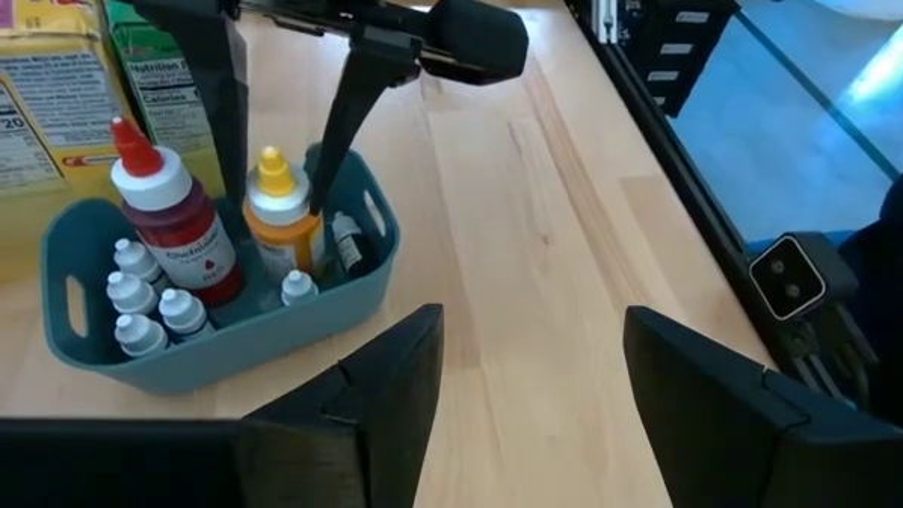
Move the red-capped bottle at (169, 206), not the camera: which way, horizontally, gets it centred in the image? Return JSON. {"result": "right"}
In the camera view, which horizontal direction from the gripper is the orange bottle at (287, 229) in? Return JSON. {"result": "left"}
